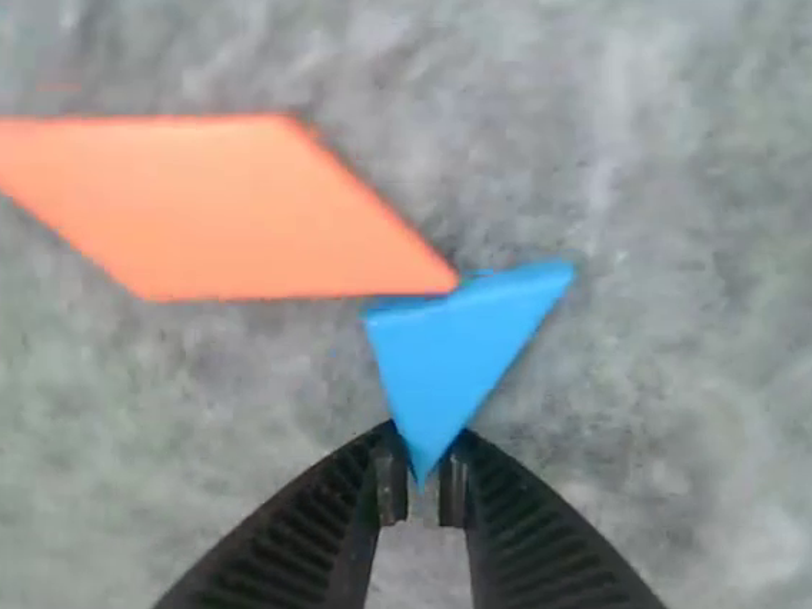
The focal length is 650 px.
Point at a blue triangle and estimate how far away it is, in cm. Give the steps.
Location: (461, 345)
Edges: (393, 299), (500, 378)
Size in the image = √((500 - 393)² + (378 - 299)²) = 133 px
Real size ≈ 2.3 cm
Depth = focal length × real size / size in the image = 650 × 2.3 / 133 = 11.2 cm
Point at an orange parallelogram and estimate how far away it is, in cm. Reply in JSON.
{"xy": [206, 208], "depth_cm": 9.7}
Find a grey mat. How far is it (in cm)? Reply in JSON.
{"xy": [705, 431], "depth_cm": 13.5}
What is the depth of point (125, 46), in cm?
9.4
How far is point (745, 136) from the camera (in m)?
0.108
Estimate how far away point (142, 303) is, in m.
0.111
